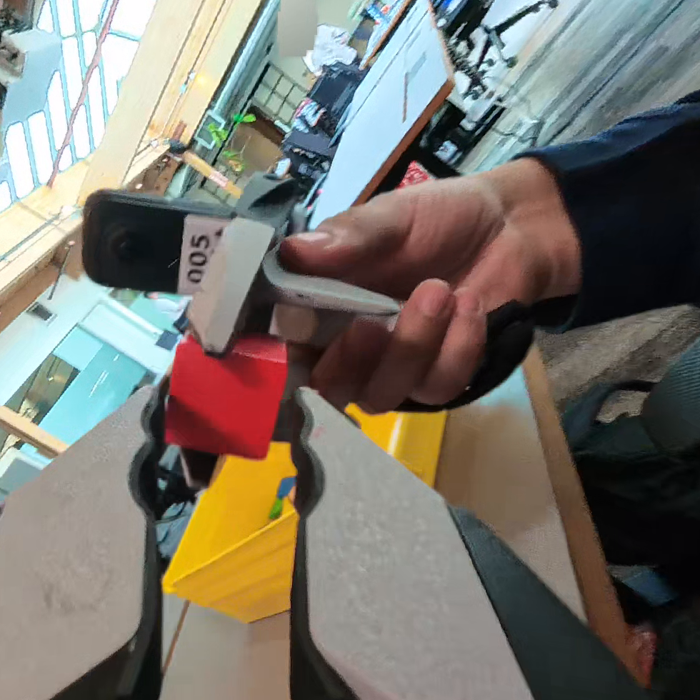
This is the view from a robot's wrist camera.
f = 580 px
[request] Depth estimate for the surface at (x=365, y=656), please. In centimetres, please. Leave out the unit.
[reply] 6.7
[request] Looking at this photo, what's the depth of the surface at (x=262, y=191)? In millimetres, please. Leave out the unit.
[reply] 206
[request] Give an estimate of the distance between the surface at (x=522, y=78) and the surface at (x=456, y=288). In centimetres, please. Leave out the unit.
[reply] 422.4
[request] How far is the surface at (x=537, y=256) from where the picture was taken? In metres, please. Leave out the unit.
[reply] 0.273
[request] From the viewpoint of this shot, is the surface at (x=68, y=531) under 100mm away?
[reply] Yep
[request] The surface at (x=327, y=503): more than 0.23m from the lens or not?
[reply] Nope
